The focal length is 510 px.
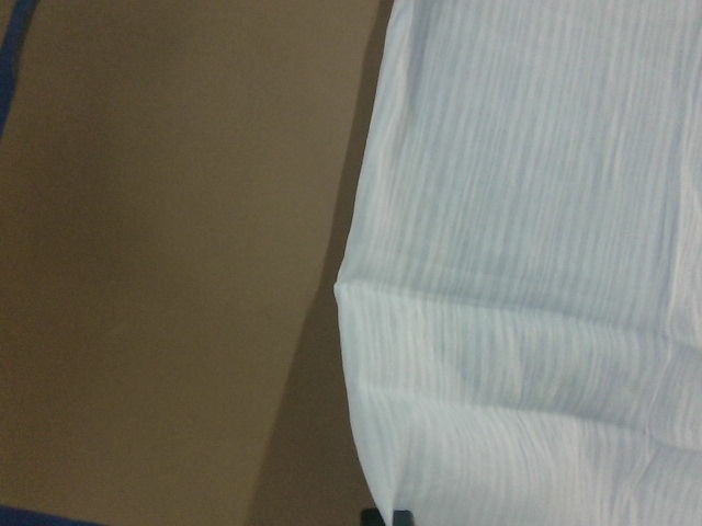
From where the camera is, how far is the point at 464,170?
21.4cm

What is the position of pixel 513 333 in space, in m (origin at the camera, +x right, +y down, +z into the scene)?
(0.068, 0.028, 0.212)

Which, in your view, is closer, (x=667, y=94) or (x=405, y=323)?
(x=405, y=323)

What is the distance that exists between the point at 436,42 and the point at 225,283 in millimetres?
134

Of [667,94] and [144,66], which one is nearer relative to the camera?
[144,66]

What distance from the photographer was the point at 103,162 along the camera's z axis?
0.199 meters

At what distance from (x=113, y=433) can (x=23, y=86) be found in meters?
0.139

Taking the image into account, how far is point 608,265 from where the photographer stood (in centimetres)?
21.9

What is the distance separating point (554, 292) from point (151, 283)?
0.539 feet

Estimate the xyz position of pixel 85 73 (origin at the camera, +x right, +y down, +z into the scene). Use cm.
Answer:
(-10.5, -7.6, 20.0)

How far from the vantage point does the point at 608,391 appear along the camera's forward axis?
0.709 ft

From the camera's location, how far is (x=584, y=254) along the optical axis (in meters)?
0.218

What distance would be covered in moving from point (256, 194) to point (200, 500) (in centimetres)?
12.1

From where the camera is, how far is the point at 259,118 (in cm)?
20.7

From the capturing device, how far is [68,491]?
0.190 metres

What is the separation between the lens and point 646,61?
22.7 centimetres

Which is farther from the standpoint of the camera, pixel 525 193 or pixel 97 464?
pixel 525 193

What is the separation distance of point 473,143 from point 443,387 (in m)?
0.102

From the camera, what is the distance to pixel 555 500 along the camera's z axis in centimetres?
19.9

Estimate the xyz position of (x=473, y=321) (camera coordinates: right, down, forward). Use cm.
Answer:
(5.0, 2.3, 21.0)

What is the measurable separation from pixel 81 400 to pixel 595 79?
250 millimetres
